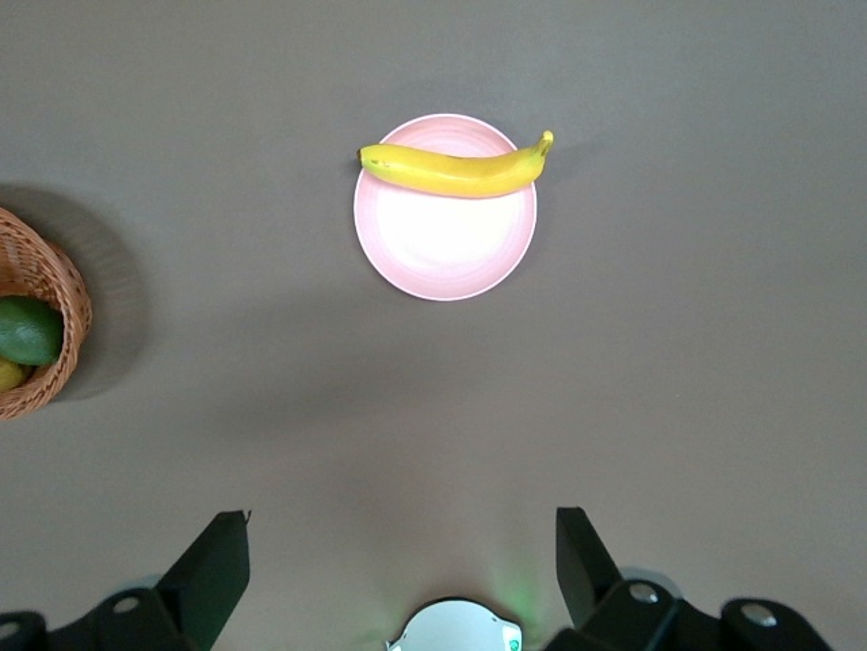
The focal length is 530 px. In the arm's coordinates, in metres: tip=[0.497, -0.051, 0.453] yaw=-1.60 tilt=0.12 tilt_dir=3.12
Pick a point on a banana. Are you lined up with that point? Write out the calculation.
Banana: pixel (411, 168)
Where the gripper would land: (422, 291)
Gap right in the picture ≈ -0.010 m
Gap up in the picture ≈ 0.131 m
Picture right, in the arm's axes = (cos(yaw), sin(yaw)) = (cos(-1.60), sin(-1.60)) = (-0.029, -1.000)
Picture up, in the arm's axes = (-sin(yaw), cos(yaw)) = (1.000, -0.029)
Move = gap right · picture right + gap up · picture up = -0.010 · (-0.029, -1.000) + 0.131 · (1.000, -0.029) = (0.131, 0.006) m
Target = tip + move = (0.497, -0.051) + (0.131, 0.006) = (0.628, -0.045) m
Length of the move = √(0.131² + 0.006²) = 0.131 m
Lined up (within 0.02 m)? 0.131 ≥ 0.02, so no
